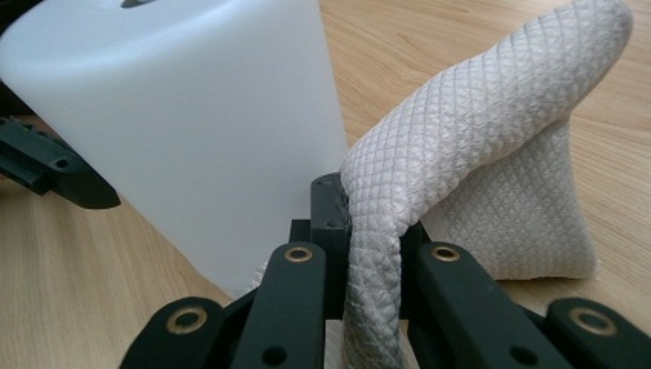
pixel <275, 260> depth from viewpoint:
6.9 centimetres
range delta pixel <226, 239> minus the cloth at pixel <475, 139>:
3.4 centimetres
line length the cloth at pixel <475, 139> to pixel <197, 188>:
7.8 centimetres
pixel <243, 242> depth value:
10.3 centimetres
